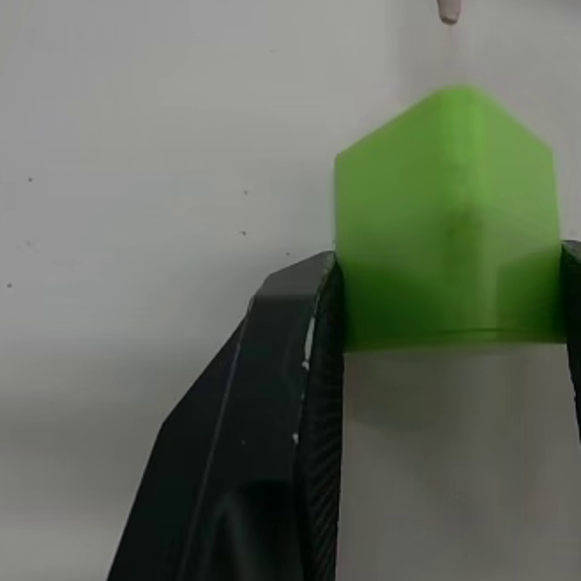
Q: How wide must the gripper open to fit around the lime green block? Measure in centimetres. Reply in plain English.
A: Measured across, the lime green block comes to 3.2 centimetres.
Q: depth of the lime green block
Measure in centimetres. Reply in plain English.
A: The lime green block sits 8.4 centimetres from the camera.
